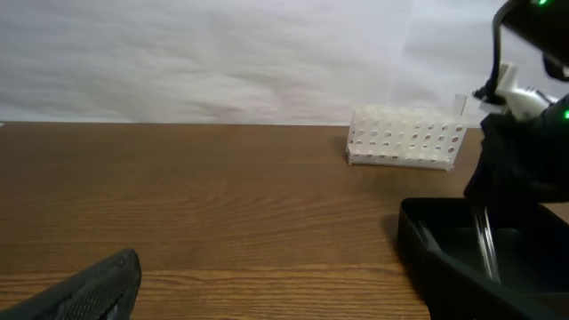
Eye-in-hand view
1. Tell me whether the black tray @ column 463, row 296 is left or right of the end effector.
Right.
